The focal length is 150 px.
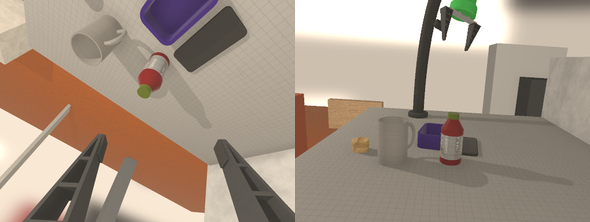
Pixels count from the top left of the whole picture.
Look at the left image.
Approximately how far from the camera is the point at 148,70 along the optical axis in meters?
0.334

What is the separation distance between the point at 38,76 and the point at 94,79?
2319 millimetres

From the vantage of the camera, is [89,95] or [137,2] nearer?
[137,2]

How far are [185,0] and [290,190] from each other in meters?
0.566

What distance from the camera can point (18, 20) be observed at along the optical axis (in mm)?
1330

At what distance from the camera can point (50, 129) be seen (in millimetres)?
2356

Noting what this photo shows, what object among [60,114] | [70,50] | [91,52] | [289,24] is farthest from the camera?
[60,114]

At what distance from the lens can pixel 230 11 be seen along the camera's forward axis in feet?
0.908

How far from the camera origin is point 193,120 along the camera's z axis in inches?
20.87

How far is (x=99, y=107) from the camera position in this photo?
2369 mm

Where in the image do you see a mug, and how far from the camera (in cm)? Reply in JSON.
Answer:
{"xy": [100, 36], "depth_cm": 31.1}

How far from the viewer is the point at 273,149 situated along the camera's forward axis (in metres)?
0.511

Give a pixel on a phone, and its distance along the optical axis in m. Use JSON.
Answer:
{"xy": [211, 39], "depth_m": 0.321}

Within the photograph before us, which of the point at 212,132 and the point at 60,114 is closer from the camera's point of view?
the point at 212,132

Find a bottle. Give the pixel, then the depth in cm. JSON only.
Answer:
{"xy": [152, 74], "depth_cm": 32.9}

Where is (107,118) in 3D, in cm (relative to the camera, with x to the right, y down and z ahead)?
(-67.9, 12.1, 252.9)

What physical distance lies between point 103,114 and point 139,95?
2262 mm

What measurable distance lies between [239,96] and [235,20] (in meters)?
0.199

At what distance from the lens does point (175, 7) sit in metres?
0.305

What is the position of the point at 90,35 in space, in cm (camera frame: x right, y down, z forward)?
(-11.2, -14.9, 29.6)

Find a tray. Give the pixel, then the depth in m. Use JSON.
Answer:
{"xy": [173, 17], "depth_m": 0.318}
